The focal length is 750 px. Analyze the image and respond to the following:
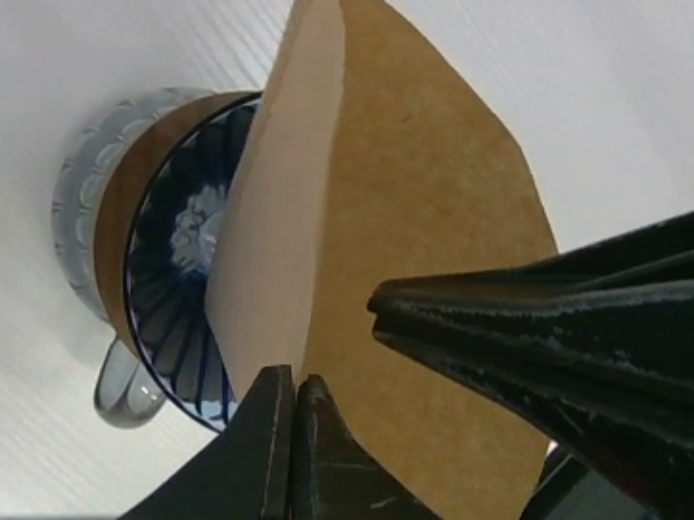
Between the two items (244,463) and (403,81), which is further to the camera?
(403,81)

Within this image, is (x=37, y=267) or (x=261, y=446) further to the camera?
(x=37, y=267)

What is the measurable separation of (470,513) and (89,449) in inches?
8.64

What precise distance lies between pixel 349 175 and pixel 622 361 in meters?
0.068

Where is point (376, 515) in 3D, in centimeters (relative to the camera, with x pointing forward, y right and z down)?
(7.9, 0.3, 2.7)

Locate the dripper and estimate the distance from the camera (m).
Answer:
(175, 250), 0.188 m

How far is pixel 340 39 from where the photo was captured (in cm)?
14.8

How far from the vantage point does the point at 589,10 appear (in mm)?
406

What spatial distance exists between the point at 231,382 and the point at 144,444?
175 mm

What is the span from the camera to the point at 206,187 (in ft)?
0.614

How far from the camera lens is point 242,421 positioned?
0.112 meters

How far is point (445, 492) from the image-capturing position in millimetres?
171

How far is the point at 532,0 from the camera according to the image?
39.1cm

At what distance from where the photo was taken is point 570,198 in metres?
0.419

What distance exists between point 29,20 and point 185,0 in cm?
6.5

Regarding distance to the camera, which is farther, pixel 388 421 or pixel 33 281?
pixel 33 281

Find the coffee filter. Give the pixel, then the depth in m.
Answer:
(401, 202), 0.158 m

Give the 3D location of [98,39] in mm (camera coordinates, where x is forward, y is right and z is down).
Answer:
(310, -104, -92)

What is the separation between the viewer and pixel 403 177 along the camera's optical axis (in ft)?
0.517
